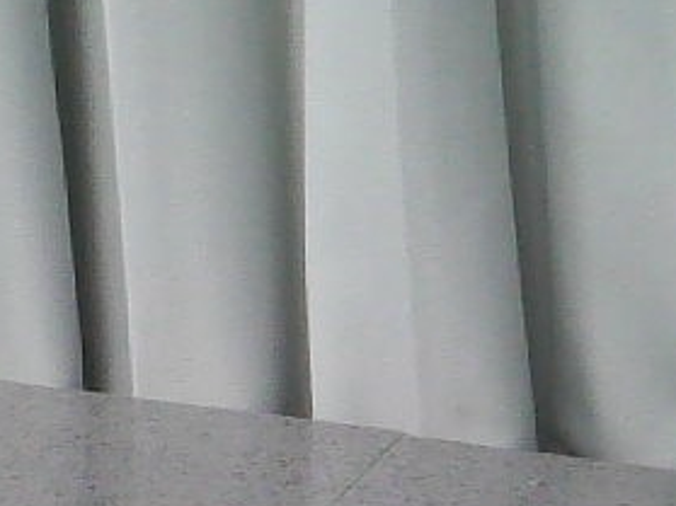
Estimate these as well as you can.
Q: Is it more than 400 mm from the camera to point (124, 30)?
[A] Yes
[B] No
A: [A]
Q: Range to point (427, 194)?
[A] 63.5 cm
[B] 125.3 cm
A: [A]
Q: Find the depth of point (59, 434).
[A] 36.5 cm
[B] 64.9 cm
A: [B]
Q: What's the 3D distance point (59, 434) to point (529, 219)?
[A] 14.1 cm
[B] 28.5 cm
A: [B]
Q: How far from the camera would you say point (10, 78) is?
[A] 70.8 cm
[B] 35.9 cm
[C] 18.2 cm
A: [A]
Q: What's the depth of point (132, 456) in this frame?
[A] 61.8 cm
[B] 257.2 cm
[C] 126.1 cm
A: [A]
